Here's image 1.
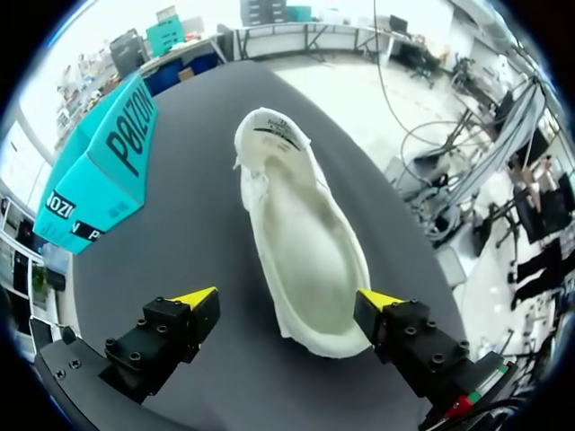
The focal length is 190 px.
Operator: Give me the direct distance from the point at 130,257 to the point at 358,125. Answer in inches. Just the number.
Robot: 70.4
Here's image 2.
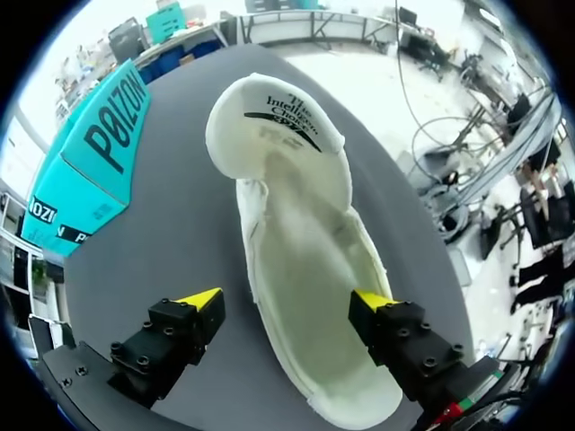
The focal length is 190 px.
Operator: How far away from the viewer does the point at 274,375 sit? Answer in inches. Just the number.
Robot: 5.8
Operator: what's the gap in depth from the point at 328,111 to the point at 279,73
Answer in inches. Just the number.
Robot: 2.4
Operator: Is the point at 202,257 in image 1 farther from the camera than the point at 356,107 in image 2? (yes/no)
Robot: No.
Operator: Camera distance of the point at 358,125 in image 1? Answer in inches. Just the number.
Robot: 58.1
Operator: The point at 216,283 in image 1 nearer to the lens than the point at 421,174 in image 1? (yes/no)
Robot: Yes.
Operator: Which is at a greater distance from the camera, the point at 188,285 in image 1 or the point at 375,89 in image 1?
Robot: point at 375,89 in image 1
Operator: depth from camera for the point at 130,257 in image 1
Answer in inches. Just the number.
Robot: 9.1
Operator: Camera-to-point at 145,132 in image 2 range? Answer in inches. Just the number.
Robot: 11.3
